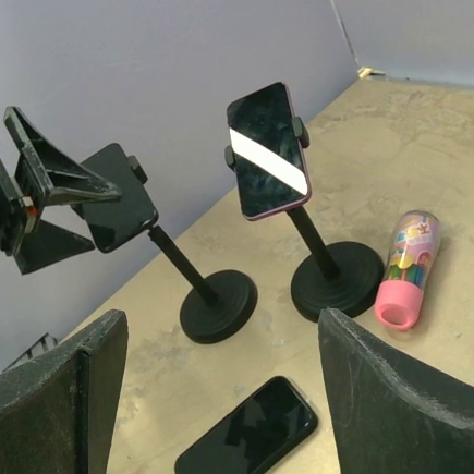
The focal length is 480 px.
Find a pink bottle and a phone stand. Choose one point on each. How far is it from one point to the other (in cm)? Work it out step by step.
Pink bottle: at (416, 233), depth ≈ 48.7 cm
Phone stand: at (220, 302), depth ≈ 61.4 cm
Offset across the image ≈ 21.9 cm
Depth offset = 61.4 - 48.7 = 12.7 cm
Distance = sqrt(offset across the image^2 + depth offset^2) = sqrt(21.9^2 + 12.7^2) = 25.3 cm
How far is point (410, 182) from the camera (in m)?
0.606
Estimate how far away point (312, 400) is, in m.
0.472
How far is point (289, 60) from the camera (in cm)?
80.3
